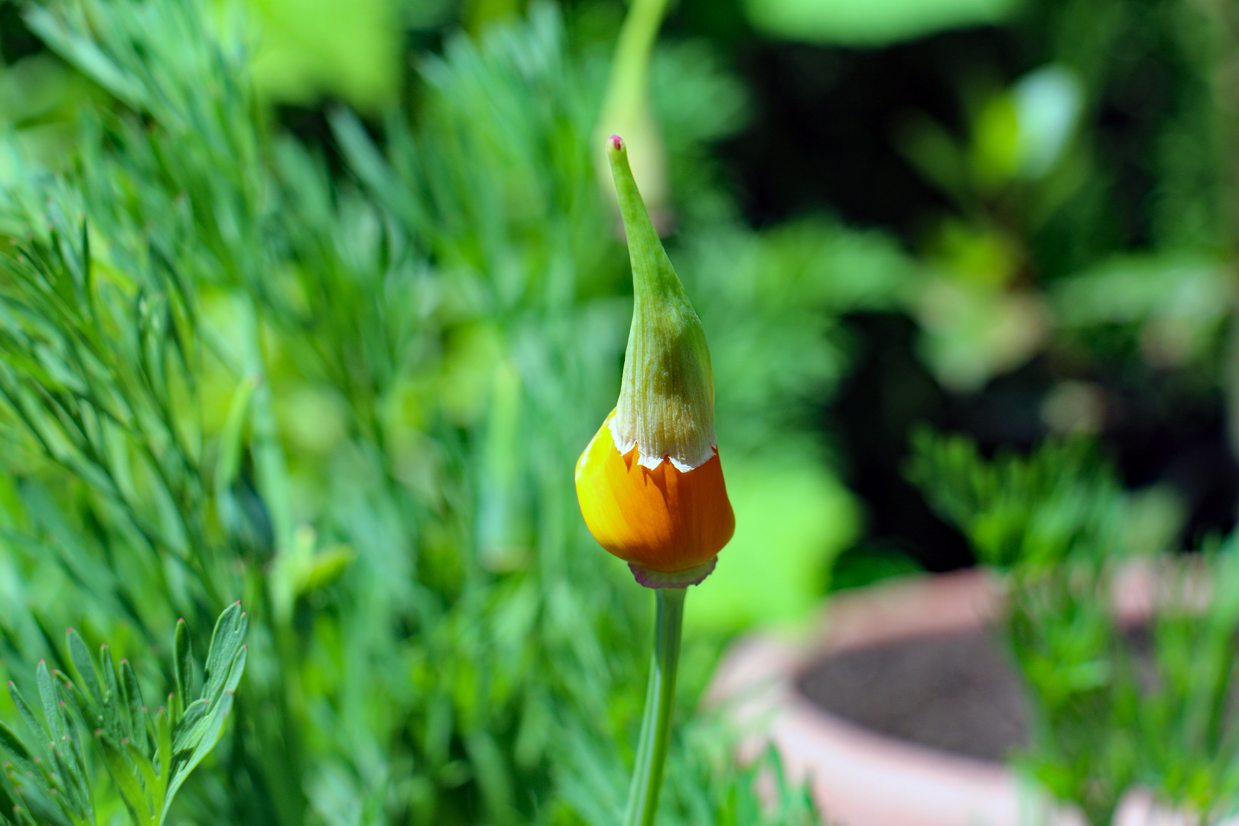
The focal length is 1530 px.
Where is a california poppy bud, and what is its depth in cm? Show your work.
Position in the image: (658, 426)
Endpoints: (617, 136), (665, 586)
Size in pixels = sqrt((665 - 617)**2 + (586 - 136)**2) = 453 px
Real size ~ 3.5 cm
Depth = focal length * real size / size in pixels = 1530 * 3.5 / 453 = 11.8 cm
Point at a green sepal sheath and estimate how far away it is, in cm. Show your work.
Position in the image: (659, 348)
Endpoints: (617, 135), (679, 469)
Size in pixels = sqrt((679 - 617)**2 + (469 - 135)**2) = 340 px
Real size ~ 2.6 cm
Depth = focal length * real size / size in pixels = 1530 * 2.6 / 340 = 11.7 cm
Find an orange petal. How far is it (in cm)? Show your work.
Position in the image: (653, 507)
Endpoints: (577, 472), (727, 540)
Size in pixels = sqrt((727 - 577)**2 + (540 - 472)**2) = 165 px
Real size ~ 1.3 cm
Depth = focal length * real size / size in pixels = 1530 * 1.3 / 165 = 12.1 cm
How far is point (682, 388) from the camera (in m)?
0.118
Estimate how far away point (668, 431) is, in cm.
11.9
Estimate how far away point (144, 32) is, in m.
0.176
